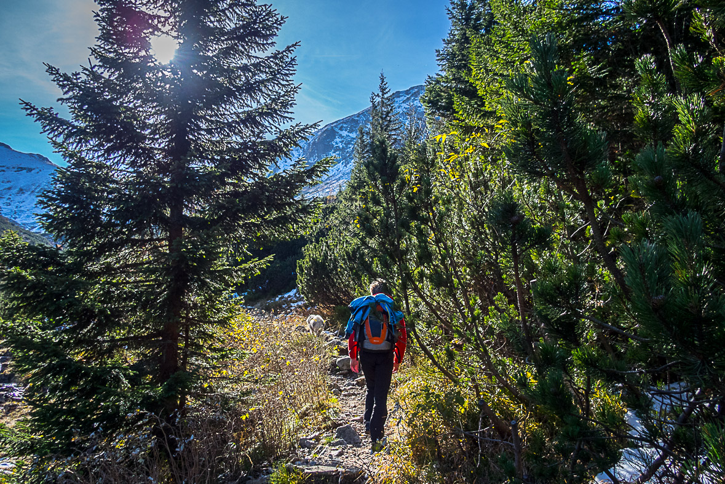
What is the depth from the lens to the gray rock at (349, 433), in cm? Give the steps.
Opposite edges: (336, 428), (360, 441)
Physical size across the view ~ 34.4 cm
Size in pixels = sqrt((360 - 336)**2 + (441 - 428)**2) = 27 px
Focal length ~ 300 px
Distance = focal length * physical size / size in pixels = 300 * 34.4 / 27 = 382.2 cm
